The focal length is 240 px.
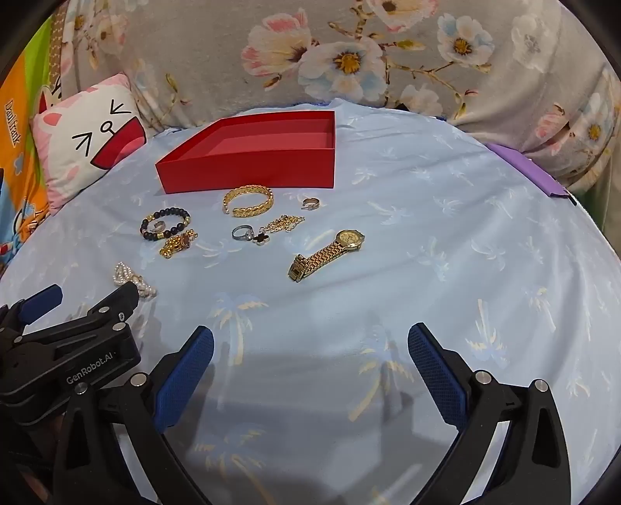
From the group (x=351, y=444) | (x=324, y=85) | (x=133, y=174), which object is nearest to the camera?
(x=351, y=444)

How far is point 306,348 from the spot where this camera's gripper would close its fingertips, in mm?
20

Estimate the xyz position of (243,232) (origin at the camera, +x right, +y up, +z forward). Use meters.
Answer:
(-0.065, 0.027, 0.221)

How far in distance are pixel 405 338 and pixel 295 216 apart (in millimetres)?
156

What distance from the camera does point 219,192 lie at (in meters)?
0.282

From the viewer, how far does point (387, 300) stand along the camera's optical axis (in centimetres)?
16.1

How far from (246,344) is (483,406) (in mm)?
131

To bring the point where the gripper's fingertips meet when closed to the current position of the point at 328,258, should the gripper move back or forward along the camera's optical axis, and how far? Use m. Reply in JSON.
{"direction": "forward", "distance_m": 0.063}

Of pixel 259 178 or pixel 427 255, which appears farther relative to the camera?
pixel 259 178

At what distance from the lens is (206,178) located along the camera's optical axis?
0.275 meters

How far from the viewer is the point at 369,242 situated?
20.6 cm

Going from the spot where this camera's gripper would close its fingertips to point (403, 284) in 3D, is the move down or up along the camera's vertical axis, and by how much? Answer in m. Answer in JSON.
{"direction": "up", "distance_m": 0.019}

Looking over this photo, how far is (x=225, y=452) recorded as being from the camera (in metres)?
0.093

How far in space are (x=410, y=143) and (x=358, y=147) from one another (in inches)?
4.51

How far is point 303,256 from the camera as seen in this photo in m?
0.196

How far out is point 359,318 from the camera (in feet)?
0.500

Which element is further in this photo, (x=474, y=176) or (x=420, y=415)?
(x=474, y=176)

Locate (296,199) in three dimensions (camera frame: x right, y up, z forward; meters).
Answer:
(-0.017, 0.068, 0.261)

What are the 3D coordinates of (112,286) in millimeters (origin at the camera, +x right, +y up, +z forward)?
(-193, -25, 173)

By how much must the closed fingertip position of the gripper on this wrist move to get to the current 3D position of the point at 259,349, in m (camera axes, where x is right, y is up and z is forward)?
(-0.034, -0.018, 0.010)

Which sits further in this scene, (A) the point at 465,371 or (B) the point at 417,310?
(B) the point at 417,310

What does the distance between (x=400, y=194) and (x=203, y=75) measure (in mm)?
602

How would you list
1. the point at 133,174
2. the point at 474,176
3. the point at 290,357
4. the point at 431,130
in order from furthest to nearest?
1. the point at 431,130
2. the point at 133,174
3. the point at 474,176
4. the point at 290,357

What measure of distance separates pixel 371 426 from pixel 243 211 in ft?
0.715

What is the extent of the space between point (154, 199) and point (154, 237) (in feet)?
0.371

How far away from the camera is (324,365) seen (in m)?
0.131

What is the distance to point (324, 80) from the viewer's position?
19.24 inches
